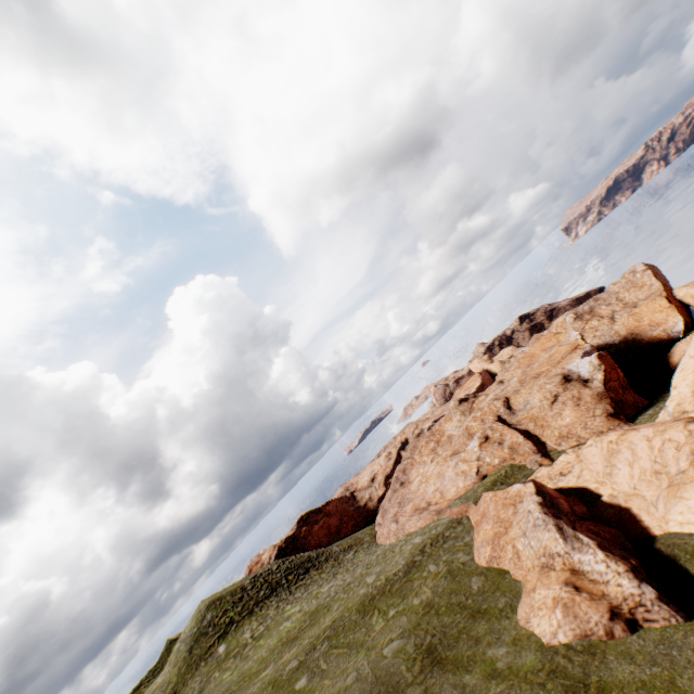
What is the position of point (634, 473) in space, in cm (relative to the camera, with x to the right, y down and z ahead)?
(1543, 677, 1859)

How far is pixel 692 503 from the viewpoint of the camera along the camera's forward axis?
14797 millimetres

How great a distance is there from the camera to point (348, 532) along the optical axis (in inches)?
2323

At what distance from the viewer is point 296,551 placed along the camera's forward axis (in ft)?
177

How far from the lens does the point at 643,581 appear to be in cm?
1212

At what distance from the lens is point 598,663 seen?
11.0 meters

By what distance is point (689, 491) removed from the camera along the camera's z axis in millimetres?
15172

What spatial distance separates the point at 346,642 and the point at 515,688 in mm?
12448

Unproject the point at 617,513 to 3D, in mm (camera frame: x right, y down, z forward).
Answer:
(13827, 8507, 17734)

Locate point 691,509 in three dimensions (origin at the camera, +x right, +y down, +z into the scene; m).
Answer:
(14.64, 6.89, 14.76)

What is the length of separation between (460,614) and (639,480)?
11550 mm

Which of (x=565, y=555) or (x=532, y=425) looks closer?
(x=565, y=555)

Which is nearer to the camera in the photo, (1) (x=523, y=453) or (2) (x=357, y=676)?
(2) (x=357, y=676)

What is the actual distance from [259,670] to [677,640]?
25.2 metres

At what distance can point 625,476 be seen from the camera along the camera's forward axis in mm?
19125

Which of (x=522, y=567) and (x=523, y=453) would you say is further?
(x=523, y=453)

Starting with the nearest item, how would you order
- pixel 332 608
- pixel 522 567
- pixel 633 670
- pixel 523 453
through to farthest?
pixel 633 670 < pixel 522 567 < pixel 332 608 < pixel 523 453

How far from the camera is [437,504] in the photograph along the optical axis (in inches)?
1499

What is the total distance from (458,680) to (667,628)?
729cm

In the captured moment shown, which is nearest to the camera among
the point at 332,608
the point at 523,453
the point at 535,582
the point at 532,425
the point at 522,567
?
the point at 535,582

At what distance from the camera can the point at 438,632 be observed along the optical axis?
649 inches

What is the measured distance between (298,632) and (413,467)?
33.5 m

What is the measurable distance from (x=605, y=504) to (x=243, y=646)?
34.0 m
